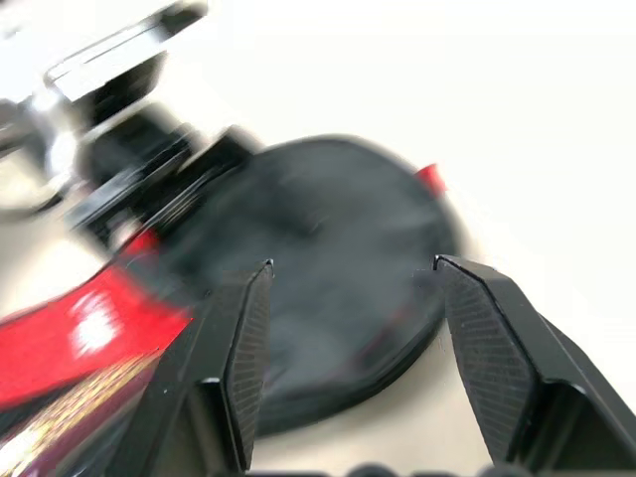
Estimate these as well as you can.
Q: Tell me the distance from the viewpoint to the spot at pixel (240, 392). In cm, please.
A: Roughly 6.7 cm from the viewpoint.
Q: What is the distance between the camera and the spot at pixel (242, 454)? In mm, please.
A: Roughly 68 mm from the viewpoint.
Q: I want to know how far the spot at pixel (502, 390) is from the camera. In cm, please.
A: Roughly 6.9 cm.
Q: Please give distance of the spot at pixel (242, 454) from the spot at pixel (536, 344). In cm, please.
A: I get 5.3 cm.
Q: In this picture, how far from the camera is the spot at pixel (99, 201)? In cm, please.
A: 16.9 cm.
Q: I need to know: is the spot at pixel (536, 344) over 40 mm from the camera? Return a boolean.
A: True
